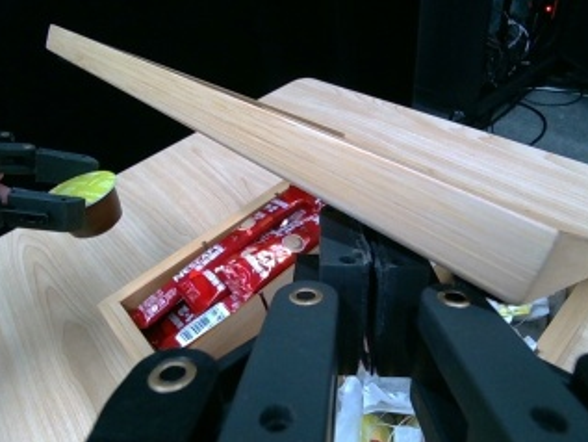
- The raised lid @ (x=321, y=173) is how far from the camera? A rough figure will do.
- 92 mm
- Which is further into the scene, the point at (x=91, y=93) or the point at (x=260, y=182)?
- The point at (x=91, y=93)
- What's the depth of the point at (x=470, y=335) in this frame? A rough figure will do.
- 62 mm
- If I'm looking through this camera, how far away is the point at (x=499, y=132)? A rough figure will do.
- 1533 mm
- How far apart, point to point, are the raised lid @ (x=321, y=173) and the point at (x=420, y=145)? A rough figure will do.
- 408 mm
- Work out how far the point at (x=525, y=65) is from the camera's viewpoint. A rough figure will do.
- 1624 mm
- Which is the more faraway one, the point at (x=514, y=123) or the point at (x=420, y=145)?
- The point at (x=514, y=123)
